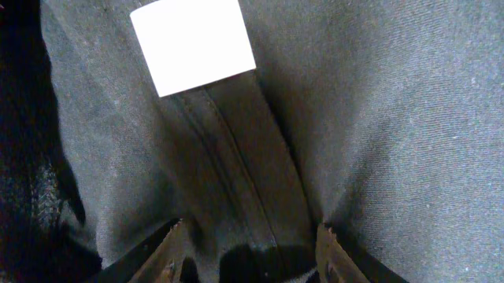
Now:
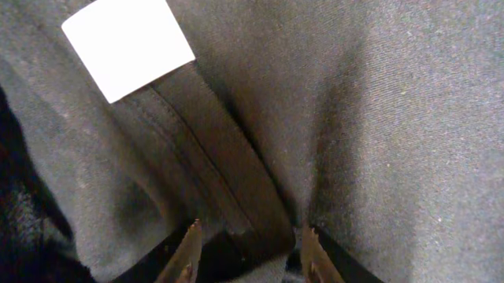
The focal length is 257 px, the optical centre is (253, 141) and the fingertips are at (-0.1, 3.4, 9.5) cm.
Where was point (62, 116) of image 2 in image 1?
[112, 103]
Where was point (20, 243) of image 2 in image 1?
[37, 221]
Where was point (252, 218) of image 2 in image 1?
[277, 234]
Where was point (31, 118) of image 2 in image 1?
[72, 96]
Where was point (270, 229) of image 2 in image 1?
[293, 247]
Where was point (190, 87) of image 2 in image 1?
[245, 95]
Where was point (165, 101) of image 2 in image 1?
[215, 104]
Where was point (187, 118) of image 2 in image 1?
[233, 125]
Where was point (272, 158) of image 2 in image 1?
[311, 179]
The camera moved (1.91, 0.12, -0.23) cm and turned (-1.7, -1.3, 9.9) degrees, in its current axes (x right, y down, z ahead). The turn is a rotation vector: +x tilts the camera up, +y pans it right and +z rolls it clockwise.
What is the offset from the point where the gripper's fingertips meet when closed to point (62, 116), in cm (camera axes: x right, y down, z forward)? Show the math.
Match in image 1: (112, 103)
Lens distortion: small
Without the rotation = (112, 103) rotated by (1.7, 1.3, -9.9) degrees = (114, 120)
Disparity in x = 114 - 62 = 52 px
Pixels from centre = 114 - 253 = -139 px
Depth = (focal length * move right - pixels from centre * move ahead) / disparity = (257 * 1.91 - (-139) * (-0.23)) / 52 = (490.87 - 31.97) / 52 = 458.9 / 52 = 8.8 cm
Right of the camera = (x - centre x) * depth / focal length = (62 - 253) * 8.8 / 257 = -6.5 cm
Down from the camera = (y - centre y) * depth / focal length = (116 - 141) * 8.8 / 257 = -0.9 cm
From the fingertips = (right, down, depth) - fingertips = (-6.5, -0.9, 8.8) - (-0.1, 3.4, 9.5) = (-6.4, -4.3, -0.7) cm
If I closed now, would that point be between the fingertips? no
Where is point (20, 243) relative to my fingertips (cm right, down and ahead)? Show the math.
Match in image 1: (37, 221)
Lens distortion: small
Without the rotation = (37, 221) rotated by (1.7, 1.3, -9.9) degrees = (65, 246)
Disparity in x = 65 - 20 = 45 px
Pixels from centre = 65 - 253 = -188 px
Depth = (focal length * move right - pixels from centre * move ahead) / disparity = (257 * 1.91 - (-188) * (-0.23)) / 45 = (490.87 - 43.24) / 45 = 447.63 / 45 = 9.9 cm
Right of the camera ~ -9.1 cm
Down from the camera ~ 4.0 cm
From the fingertips = (right, down, depth) - fingertips = (-9.1, 4.0, 9.9) - (-0.1, 3.4, 9.5) = (-9.0, 0.6, 0.4) cm
If I closed now, would that point be between the fingertips? no
